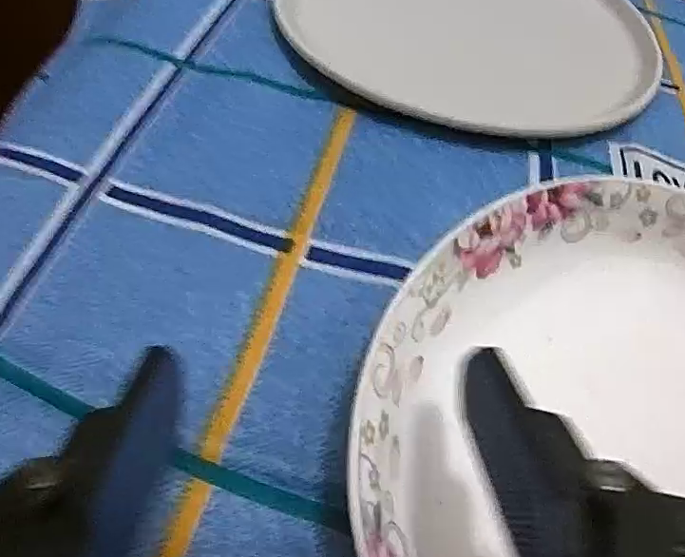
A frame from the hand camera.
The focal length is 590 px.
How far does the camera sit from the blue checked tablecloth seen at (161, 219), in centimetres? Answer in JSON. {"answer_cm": 19.0}
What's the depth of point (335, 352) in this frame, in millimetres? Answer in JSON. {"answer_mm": 166}
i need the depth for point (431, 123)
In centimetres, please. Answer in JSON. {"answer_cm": 22.7}
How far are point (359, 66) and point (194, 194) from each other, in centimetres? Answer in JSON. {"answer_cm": 9.7}
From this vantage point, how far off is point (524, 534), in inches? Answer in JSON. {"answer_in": 3.4}
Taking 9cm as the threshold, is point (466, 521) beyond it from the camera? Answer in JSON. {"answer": true}
